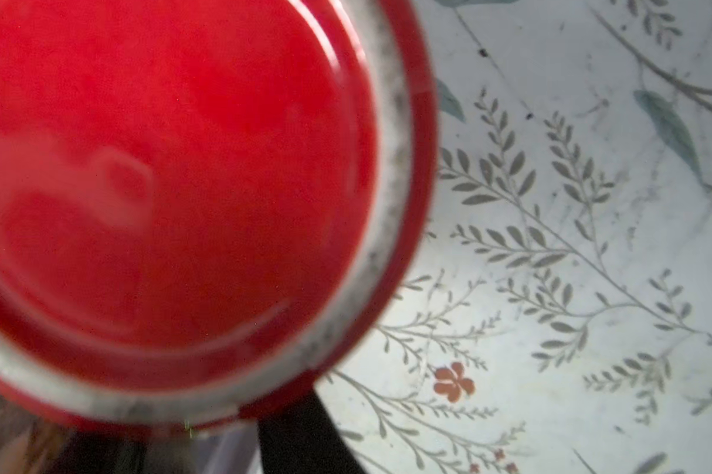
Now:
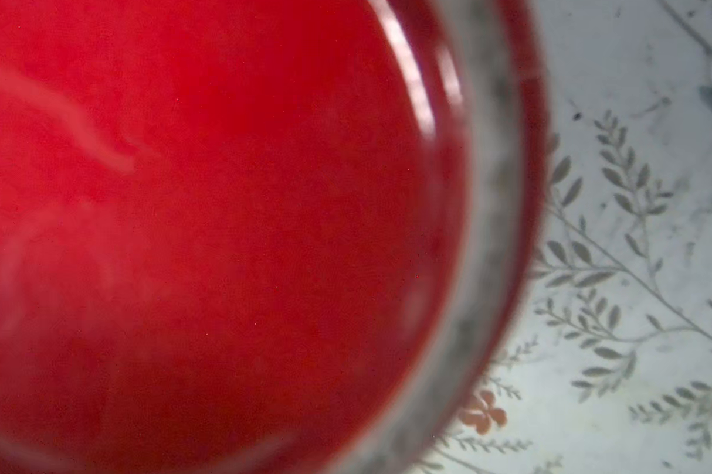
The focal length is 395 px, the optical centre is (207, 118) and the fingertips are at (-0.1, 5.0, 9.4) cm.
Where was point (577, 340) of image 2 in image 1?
[535, 315]
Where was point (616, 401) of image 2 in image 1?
[571, 370]
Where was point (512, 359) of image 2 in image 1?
[478, 333]
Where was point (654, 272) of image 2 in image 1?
[600, 254]
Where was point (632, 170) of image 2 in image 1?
[578, 163]
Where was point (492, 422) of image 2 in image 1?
[462, 390]
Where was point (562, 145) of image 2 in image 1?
[517, 141]
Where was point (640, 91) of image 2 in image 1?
[583, 94]
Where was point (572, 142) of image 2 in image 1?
[526, 138]
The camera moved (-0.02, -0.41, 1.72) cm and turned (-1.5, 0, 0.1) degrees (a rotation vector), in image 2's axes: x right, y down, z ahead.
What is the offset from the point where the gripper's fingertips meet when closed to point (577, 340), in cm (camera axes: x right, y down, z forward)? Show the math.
Same point in image 1: (535, 315)
Lens distortion: small
With the camera's turn undone = (535, 315) rotated by (1.5, 0, -0.1) degrees = (531, 302)
Parallax in x = 531 - 577 = -46 px
Pixels from centre = 531 - 207 = 324 px
Depth = (focal length * move right - pixels from centre * move ahead) / parallax = (395 * (-0.02) - 324 * 1.72) / (-46) = (-7.9 - 557.28) / (-46) = -565.18 / (-46) = 12.3 cm
Right of the camera: about 11.6 cm
Down from the camera: about 6.5 cm
From the fingertips = (right, down, depth) - fingertips = (11.6, 6.5, 12.3) - (-0.1, 5.0, 9.4) = (11.7, 1.5, 2.9) cm
Between the fingers? no
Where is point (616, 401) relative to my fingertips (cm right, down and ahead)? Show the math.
Same point in image 1: (571, 370)
Lens distortion: small
With the camera's turn undone = (571, 370) rotated by (1.5, 0, -0.1) degrees = (566, 355)
Parallax in x = 566 - 616 = -50 px
Pixels from centre = 566 - 207 = 359 px
Depth = (focal length * move right - pixels from centre * move ahead) / parallax = (395 * (-0.02) - 359 * 1.72) / (-50) = (-7.9 - 617.48) / (-50) = -625.38 / (-50) = 12.5 cm
Right of the camera: about 13.0 cm
Down from the camera: about 8.4 cm
From the fingertips = (right, down, depth) - fingertips = (13.0, 8.4, 12.5) - (-0.1, 5.0, 9.4) = (13.1, 3.4, 3.1) cm
Between the fingers? no
